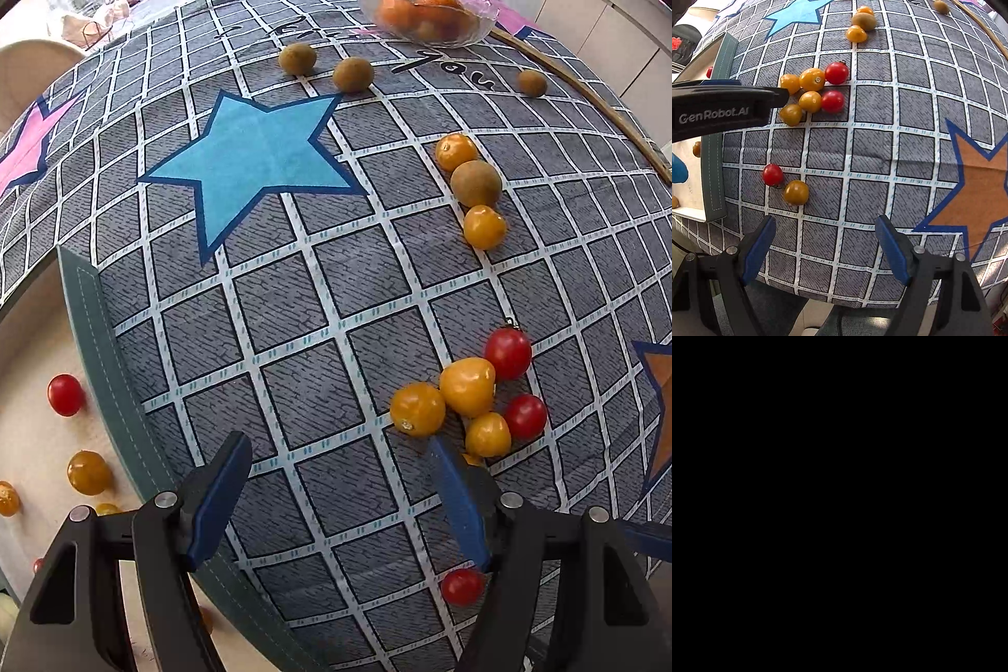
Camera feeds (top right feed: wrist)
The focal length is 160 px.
How far from the camera would you say the red tomato @ [772, 174] is? Answer: The depth is 14.8 cm.
How far is point [841, 166] from me, looking through this camera? Answer: Estimated at 14.5 cm.
As seen in the photo, which lies farther from the camera: point [806, 256] or point [941, 138]? Answer: That's point [806, 256].
Estimate how far from the lens point [766, 209] is. Answer: About 16.0 cm from the camera.
Point [780, 172] — depth? Answer: About 15.2 cm from the camera.
distance from camera to point [835, 156]? Answer: Point [835, 156] sits about 14.5 cm away.
Using depth, how far is point [841, 166] from the red tomato @ [772, 174]? Answer: Looks like 6.9 cm.
How far is point [721, 65] from me, looking through this camera? Answer: I'd estimate 16.3 cm.
